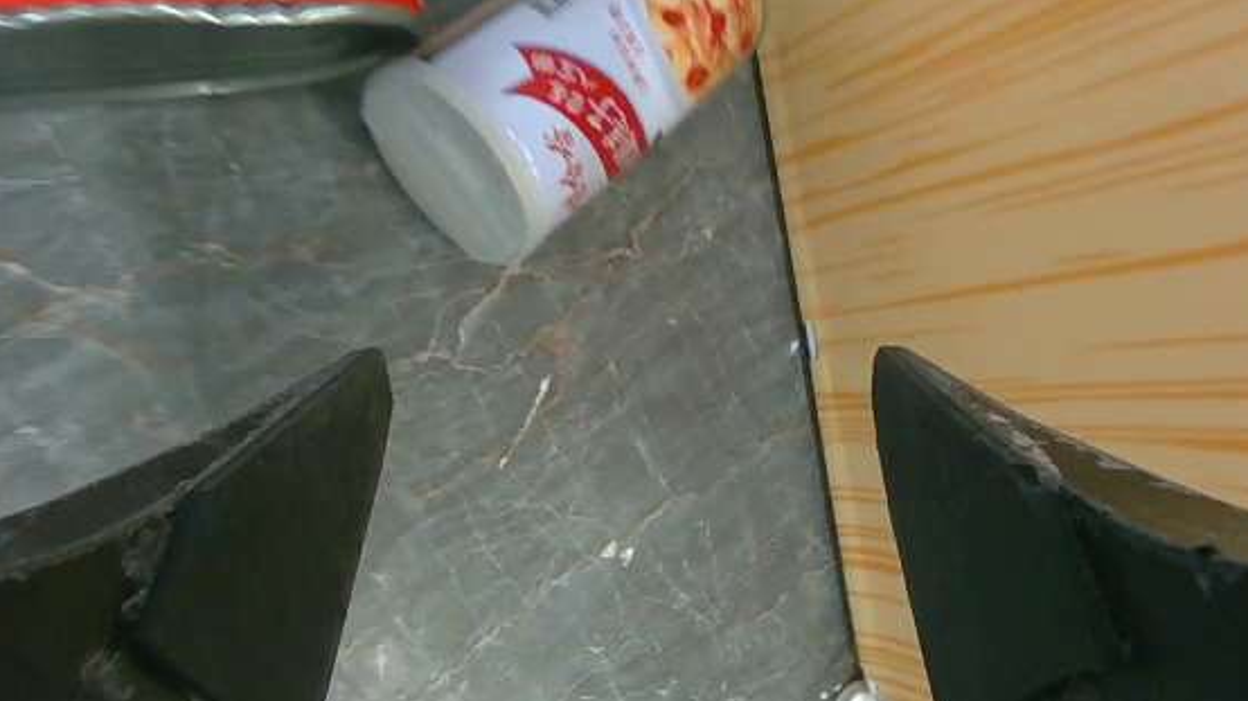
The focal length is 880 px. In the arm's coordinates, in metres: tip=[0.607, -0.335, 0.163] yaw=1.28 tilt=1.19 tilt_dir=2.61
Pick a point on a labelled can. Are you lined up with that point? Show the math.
Labelled can: at (532, 100)
Where the gripper would land, going straight down: (390, 407)
Offset right in the image ~ 0.014 m
Offset up in the image ~ 0.077 m
Image right, in the arm's axes = (cos(yaw), sin(yaw)) = (cos(1.28), sin(1.28)) = (0.287, 0.958)
Image up, in the arm's axes = (-sin(yaw), cos(yaw)) = (-0.958, 0.287)
Move = offset right * image right + offset up * image up = 0.014 * (0.287, 0.958) + 0.077 * (-0.958, 0.287) = (-0.070, 0.036) m
New position = tip + move = (0.607, -0.335) + (-0.070, 0.036) = (0.537, -0.299) m
Distance to move = sqrt((-0.070)**2 + 0.036**2) = 0.079 m
Lined up (within 0.02 m)? 0.079 >= 0.02, so no
